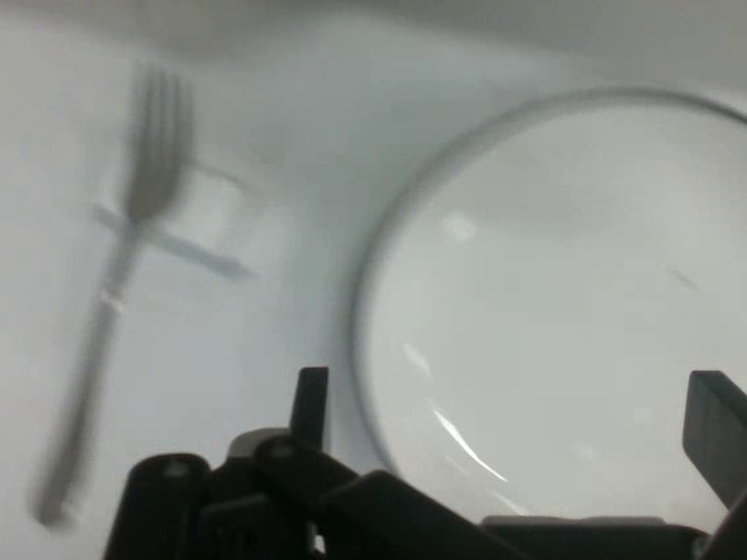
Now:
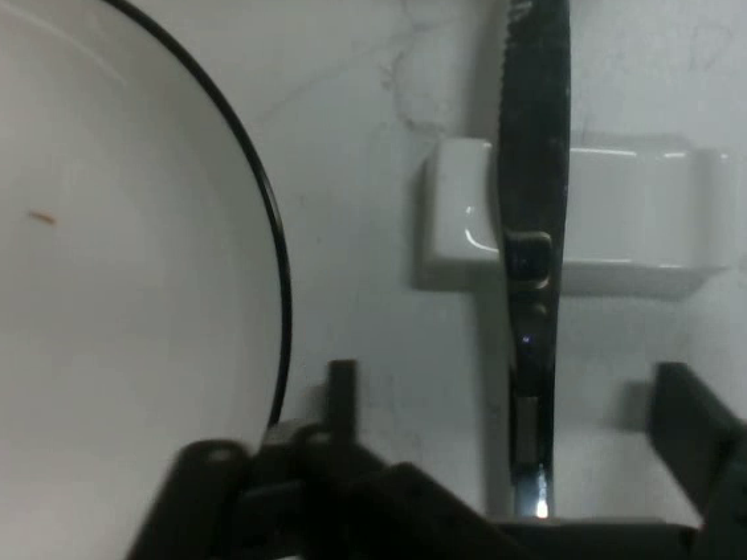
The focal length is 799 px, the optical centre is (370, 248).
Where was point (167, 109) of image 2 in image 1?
out of view
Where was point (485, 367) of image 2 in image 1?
out of view
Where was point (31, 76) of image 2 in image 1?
[693, 173]
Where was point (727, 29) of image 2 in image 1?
out of view
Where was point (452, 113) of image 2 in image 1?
out of view
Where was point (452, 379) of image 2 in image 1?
out of view
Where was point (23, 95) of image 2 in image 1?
[684, 186]
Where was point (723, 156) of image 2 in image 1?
out of view
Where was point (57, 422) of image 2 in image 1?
[681, 414]
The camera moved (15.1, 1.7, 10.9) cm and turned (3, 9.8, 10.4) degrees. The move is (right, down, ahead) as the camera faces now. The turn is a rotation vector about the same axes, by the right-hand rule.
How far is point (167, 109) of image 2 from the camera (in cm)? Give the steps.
In image 1: out of view, so can't triangulate
Depth ~ 20.7 cm
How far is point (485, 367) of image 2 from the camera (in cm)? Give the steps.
In image 1: out of view, so can't triangulate
Depth ~ 20.3 cm
